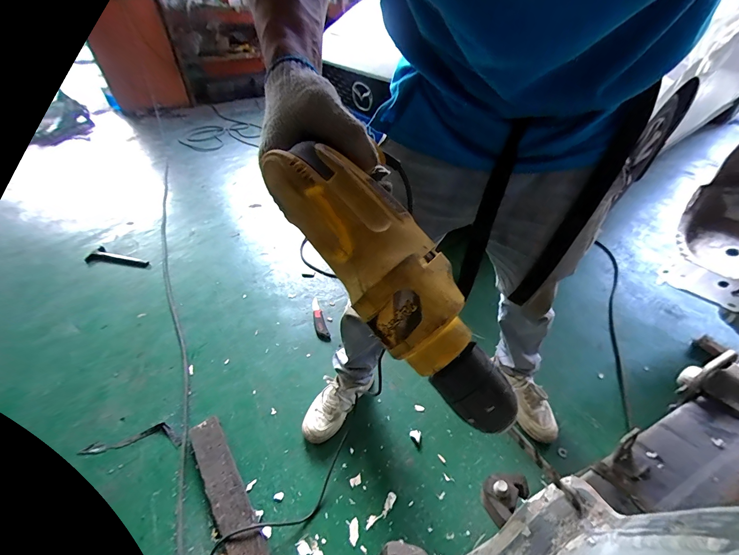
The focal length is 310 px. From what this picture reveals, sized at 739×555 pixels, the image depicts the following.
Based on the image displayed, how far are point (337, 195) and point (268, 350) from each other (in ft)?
3.352

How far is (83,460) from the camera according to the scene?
88.5cm

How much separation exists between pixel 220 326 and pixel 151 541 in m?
0.648

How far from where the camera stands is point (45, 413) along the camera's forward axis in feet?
3.389

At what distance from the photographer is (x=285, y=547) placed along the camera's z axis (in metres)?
0.723

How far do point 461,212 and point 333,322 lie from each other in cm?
77.6

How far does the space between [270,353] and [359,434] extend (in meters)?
0.421

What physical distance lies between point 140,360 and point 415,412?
3.266 ft

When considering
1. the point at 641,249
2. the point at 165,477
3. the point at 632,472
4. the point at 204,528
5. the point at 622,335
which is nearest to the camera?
the point at 632,472

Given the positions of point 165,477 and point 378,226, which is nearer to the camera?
point 378,226

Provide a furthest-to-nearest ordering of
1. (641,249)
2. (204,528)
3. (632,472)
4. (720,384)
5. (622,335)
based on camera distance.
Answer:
(641,249), (622,335), (204,528), (720,384), (632,472)

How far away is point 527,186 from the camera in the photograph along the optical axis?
0.482 meters

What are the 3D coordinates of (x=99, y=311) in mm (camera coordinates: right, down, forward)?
(-1166, 147, 1356)

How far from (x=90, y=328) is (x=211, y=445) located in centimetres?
85.3

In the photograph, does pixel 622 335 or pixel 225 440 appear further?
pixel 622 335

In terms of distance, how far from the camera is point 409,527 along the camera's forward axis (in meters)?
0.746

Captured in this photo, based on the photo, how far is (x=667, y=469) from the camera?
38.8cm

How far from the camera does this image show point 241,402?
0.975 metres

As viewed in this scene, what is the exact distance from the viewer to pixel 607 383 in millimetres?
1019

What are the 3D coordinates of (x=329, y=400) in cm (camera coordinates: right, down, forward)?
(-11.3, 35.2, 89.3)

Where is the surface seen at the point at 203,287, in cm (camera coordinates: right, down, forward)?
(-72.0, 4.4, 136.2)

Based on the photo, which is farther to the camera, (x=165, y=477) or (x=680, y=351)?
(x=680, y=351)

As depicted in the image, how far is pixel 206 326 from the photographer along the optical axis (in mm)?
1223
